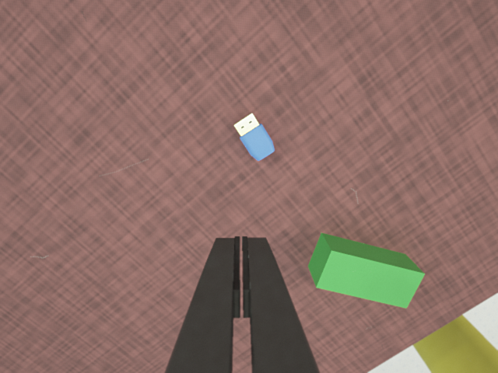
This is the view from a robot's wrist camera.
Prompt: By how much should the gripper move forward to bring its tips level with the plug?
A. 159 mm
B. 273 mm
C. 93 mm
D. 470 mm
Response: C. 93 mm

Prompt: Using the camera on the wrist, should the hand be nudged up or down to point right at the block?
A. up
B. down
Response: B. down

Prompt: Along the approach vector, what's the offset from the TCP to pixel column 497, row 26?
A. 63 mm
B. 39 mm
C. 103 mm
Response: C. 103 mm

